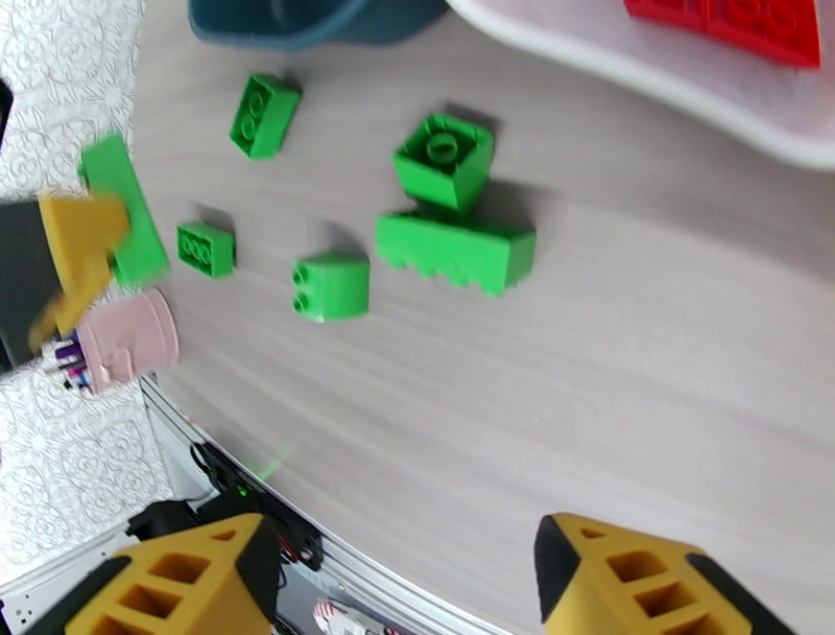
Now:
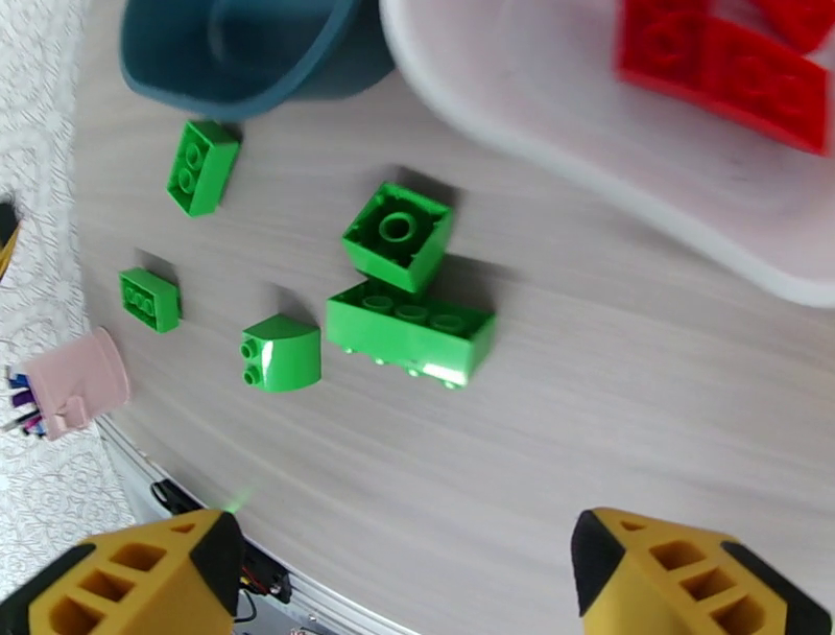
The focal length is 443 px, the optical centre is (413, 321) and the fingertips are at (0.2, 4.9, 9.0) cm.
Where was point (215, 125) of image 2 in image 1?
[276, 79]
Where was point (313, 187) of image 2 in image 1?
[367, 127]
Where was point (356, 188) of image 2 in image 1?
[406, 123]
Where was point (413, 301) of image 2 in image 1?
[458, 220]
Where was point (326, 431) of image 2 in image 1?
[371, 369]
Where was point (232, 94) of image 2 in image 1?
[293, 29]
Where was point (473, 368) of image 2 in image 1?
[513, 278]
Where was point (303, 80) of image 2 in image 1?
[357, 12]
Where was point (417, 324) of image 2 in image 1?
[459, 230]
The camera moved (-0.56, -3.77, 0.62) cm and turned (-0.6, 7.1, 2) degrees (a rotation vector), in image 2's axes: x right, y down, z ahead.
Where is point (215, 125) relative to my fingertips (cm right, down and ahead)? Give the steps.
Same point in image 1: (276, 79)
Lens distortion: too large to triangulate
Depth ≈ 20.8 cm
Right of the camera ≈ -11.0 cm
Down from the camera ≈ -10.9 cm
From the fingertips = (right, down, depth) - fingertips = (-11.0, -10.9, 20.8) - (0.2, 4.9, 9.0) = (-11.2, -15.8, 11.8) cm
Between the fingers? no
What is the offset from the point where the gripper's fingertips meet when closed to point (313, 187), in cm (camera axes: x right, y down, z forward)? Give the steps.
Same point in image 1: (367, 127)
Lens distortion: too large to triangulate
Depth ≈ 20.1 cm
Right of the camera ≈ -4.8 cm
Down from the camera ≈ -6.4 cm
From the fingertips = (right, down, depth) - fingertips = (-4.8, -6.4, 20.1) - (0.2, 4.9, 9.0) = (-5.0, -11.3, 11.1) cm
Between the fingers? no
